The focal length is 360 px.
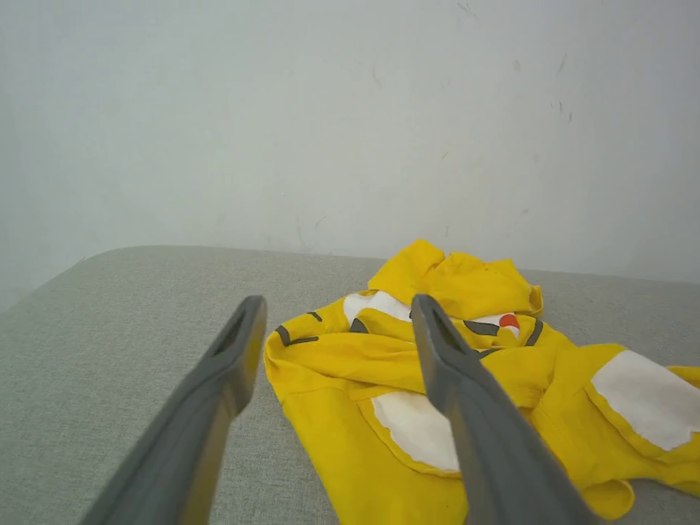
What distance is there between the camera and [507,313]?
31.6cm

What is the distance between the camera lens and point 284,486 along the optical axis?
0.678 ft

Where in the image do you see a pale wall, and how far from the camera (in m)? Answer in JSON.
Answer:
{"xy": [354, 110], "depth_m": 0.542}

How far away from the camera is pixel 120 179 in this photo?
2.039 ft

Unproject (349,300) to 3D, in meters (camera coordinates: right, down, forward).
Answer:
(0.000, 0.033, 0.313)

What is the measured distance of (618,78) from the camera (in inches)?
19.42

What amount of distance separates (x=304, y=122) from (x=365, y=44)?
14.2 centimetres

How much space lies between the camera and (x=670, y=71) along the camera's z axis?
0.48m

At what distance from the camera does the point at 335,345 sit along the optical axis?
0.27 meters

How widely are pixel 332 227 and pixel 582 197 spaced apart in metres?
0.42

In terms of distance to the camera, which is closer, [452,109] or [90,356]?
[90,356]

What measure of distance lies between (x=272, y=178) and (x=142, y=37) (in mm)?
276

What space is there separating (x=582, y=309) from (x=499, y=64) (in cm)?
35.5

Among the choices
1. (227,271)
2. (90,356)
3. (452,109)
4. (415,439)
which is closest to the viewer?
(415,439)

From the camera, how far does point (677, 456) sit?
0.637 feet

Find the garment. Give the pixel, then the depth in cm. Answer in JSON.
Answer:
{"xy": [524, 375], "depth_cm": 23.6}

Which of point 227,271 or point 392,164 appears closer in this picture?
point 227,271

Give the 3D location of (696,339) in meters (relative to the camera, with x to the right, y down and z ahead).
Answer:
(0.342, 0.076, 0.341)

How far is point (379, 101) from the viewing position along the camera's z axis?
53.3cm
